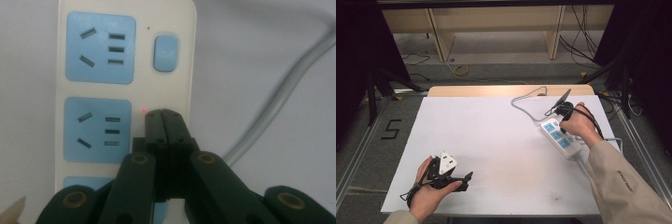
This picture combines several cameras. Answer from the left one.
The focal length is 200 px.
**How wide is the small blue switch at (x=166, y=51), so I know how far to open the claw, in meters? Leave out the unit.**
0.012

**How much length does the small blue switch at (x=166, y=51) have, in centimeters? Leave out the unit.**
1.9

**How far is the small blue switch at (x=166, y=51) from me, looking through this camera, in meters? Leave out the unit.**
0.104

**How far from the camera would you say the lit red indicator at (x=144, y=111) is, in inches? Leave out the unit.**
4.2

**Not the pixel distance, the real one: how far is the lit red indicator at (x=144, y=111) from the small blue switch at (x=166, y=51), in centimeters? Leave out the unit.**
3.3

